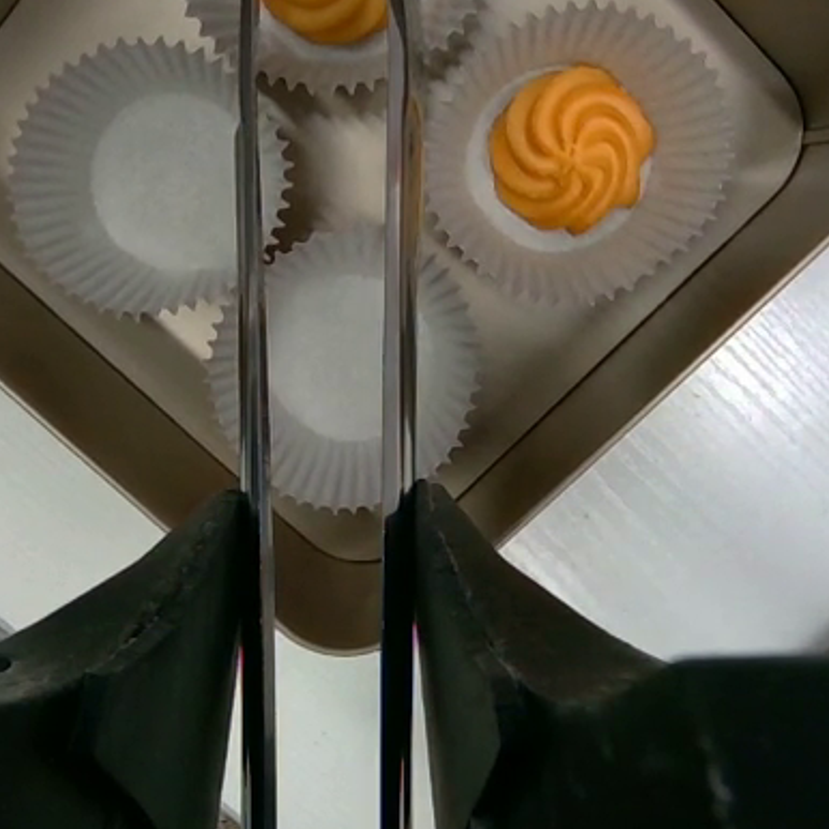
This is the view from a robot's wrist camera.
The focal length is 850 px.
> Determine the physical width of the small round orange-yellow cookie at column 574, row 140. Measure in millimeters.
About 41 mm.
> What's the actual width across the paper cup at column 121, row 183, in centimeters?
Roughly 5.5 cm.
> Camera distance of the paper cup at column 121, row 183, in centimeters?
23.0 cm or so.
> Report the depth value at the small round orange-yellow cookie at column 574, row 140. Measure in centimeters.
Maybe 21.1 cm.
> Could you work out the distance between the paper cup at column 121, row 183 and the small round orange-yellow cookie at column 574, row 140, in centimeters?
I'd say 12.0 cm.
